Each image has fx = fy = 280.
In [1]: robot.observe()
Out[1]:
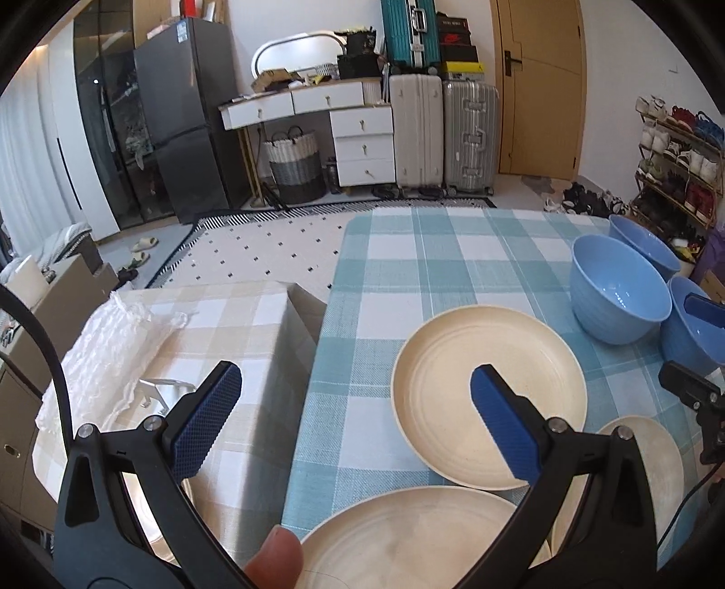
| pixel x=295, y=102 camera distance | 1.6 m |
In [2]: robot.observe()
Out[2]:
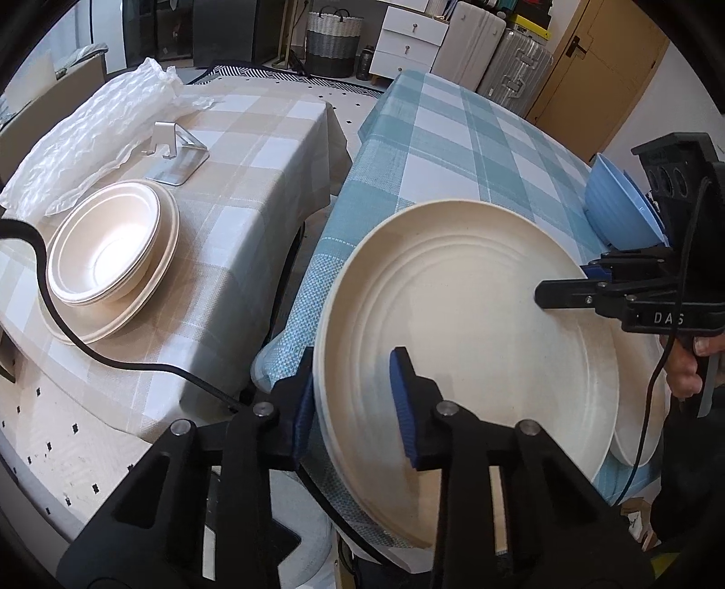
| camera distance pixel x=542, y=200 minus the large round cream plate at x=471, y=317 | 0.2 m |
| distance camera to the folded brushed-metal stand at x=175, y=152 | 0.3 m |
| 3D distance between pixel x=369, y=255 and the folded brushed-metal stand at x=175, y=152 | 0.4 m |
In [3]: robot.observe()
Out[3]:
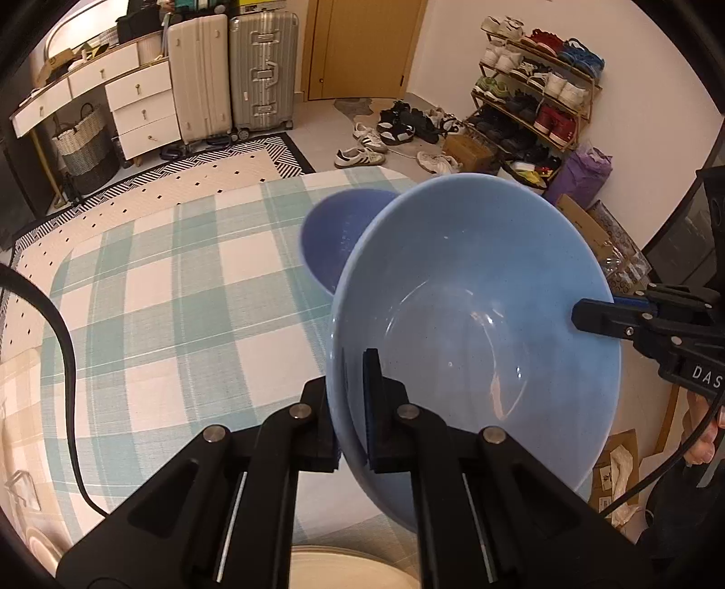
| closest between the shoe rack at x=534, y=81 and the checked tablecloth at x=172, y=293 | The checked tablecloth |
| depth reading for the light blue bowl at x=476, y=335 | 0.2 m |
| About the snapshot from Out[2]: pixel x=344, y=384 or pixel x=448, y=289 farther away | Pixel x=448, y=289 |
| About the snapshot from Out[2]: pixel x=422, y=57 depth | 1.5 m |
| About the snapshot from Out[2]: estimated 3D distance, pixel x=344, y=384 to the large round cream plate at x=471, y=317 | 0.1 m |
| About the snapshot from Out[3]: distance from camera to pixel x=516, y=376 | 0.2 m |
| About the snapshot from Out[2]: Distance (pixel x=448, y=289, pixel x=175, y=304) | 0.3 m |
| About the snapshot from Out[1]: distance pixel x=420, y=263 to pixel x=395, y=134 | 1.6 m |
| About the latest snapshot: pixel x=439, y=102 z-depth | 2.3 m |
